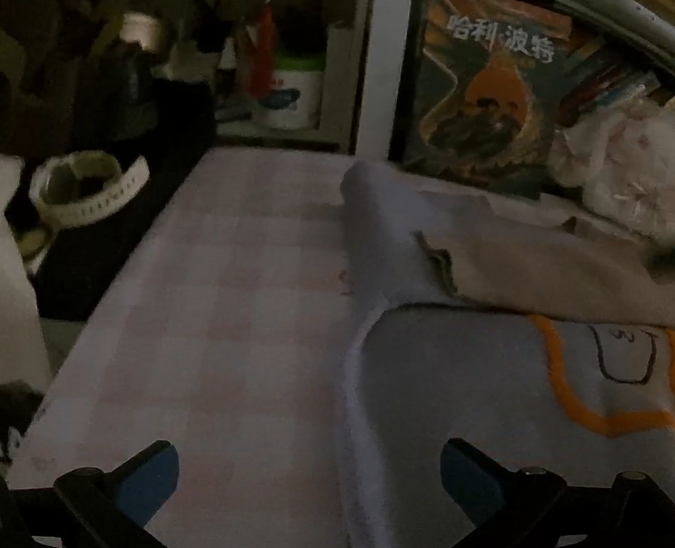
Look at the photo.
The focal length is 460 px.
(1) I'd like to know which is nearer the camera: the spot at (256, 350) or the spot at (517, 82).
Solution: spot at (256, 350)
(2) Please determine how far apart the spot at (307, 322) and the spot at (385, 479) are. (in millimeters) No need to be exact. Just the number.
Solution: 112
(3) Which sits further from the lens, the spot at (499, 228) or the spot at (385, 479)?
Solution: spot at (499, 228)
